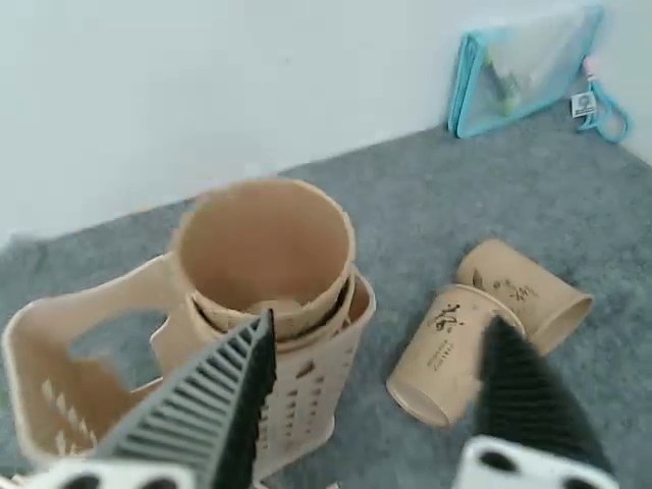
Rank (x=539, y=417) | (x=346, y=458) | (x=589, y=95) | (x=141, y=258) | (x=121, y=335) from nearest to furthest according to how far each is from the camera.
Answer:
(x=539, y=417)
(x=346, y=458)
(x=121, y=335)
(x=141, y=258)
(x=589, y=95)

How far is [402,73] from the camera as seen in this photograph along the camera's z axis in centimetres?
52.4

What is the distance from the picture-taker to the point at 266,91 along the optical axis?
0.453 m

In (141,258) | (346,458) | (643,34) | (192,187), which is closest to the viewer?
(346,458)

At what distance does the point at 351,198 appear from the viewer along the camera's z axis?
0.465m

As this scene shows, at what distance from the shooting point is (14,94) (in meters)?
0.346

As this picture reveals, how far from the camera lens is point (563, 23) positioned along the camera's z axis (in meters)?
0.578

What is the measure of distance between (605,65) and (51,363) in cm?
71.2

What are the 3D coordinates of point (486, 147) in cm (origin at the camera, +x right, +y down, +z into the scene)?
(18.7, -11.5, 53.5)

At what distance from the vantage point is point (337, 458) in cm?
30.9

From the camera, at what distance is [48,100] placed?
36.2 centimetres

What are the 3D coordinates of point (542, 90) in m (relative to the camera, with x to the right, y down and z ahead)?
(0.303, -0.217, 0.642)

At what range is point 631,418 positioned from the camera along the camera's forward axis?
1.131 feet

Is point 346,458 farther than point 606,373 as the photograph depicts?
No

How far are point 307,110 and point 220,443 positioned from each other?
0.450 meters

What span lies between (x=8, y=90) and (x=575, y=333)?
19.10 inches

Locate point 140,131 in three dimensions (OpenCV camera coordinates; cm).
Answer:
(-16.7, -10.4, 41.8)

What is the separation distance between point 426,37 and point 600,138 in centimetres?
25.4

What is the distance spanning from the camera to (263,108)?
465mm

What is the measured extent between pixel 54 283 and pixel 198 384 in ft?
1.143

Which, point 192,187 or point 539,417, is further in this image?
point 192,187

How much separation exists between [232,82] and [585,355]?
386mm

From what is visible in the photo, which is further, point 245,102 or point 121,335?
point 245,102
